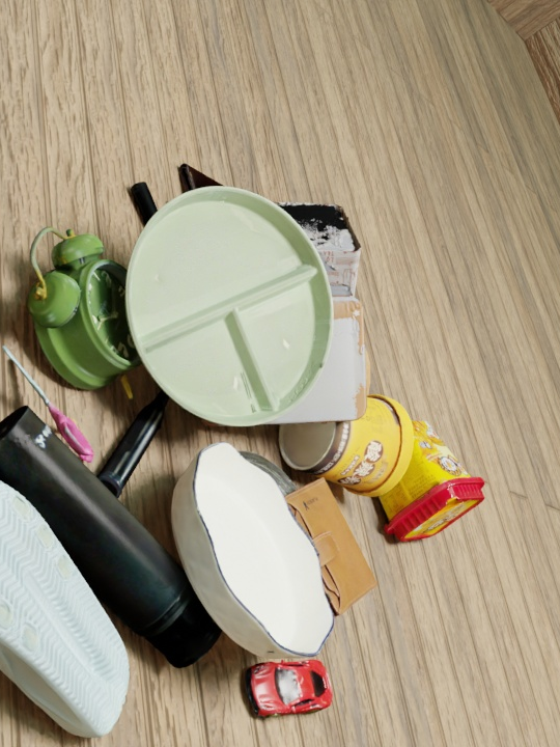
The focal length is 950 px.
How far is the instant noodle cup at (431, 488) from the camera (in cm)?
118.0
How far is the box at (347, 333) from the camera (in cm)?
101.3
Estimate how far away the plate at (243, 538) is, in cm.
83.9
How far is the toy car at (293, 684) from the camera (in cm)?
88.1
